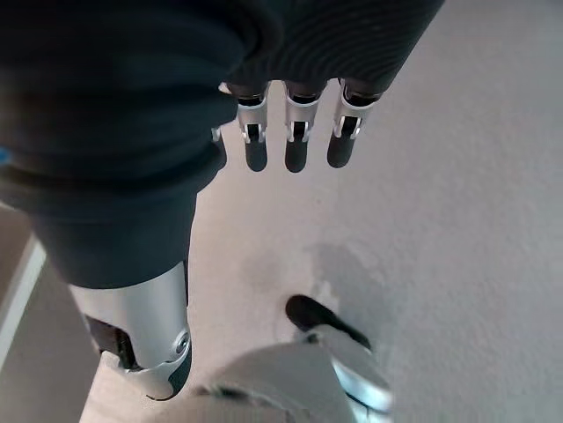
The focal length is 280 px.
Input: What's the additional depth of the surface at (x=421, y=319) compared with the surface at (x=62, y=249), in centimetres? No need to be exact. Leave out the unit.
Output: 46
Input: What's the distance from my viewpoint to the surface at (x=169, y=155), in centimetres? No need to be exact. Leave out the unit.
Output: 6
Input: How far away from the viewer does the surface at (x=98, y=225) sit, in centimetres? No need to be exact. Leave out the unit.
Output: 6
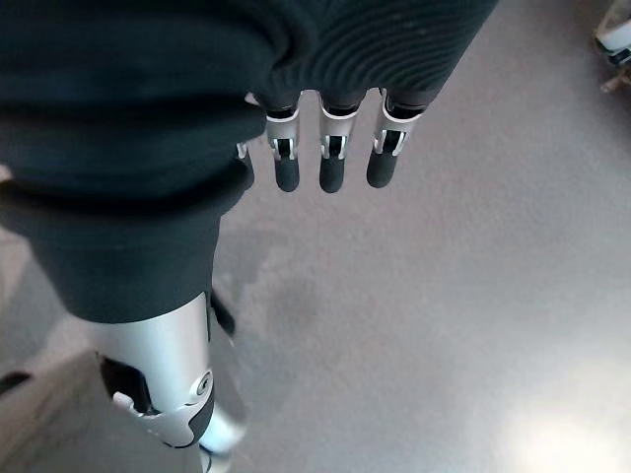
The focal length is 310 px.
Input: What's the additional depth of the surface at (x=507, y=22) compared with the surface at (x=413, y=297), in centimetres? No need to be exact. Leave out the unit.
Output: 10
Input: What's the distance from my viewpoint to the surface at (x=616, y=363), in centimetres? No need to be exact. Leave out the unit.
Output: 61
Input: How far away from the viewer does the surface at (x=308, y=48) sit, in centimetres? No need to be exact. Leave out the unit.
Output: 7
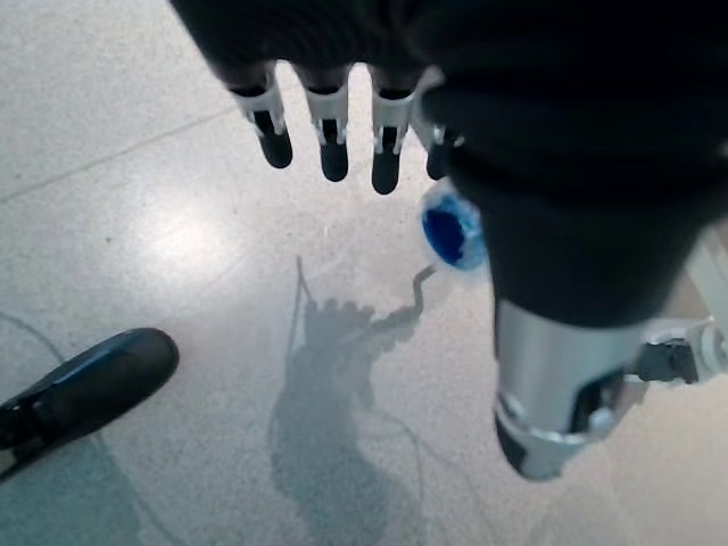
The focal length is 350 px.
Input: What's the distance from my viewpoint to the surface at (x=77, y=331), in centimetres? No need to be exact. Leave out the unit.
Output: 37
Input: How far away from the viewer does the surface at (x=124, y=437) sit, in centimetres? No need to be exact. Leave out the unit.
Output: 37
